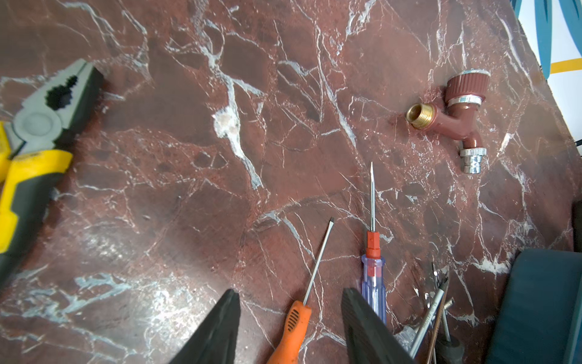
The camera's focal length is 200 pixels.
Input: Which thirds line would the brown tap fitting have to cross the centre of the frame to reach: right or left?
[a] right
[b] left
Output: b
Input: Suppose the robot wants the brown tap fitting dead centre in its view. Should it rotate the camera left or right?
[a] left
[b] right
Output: b
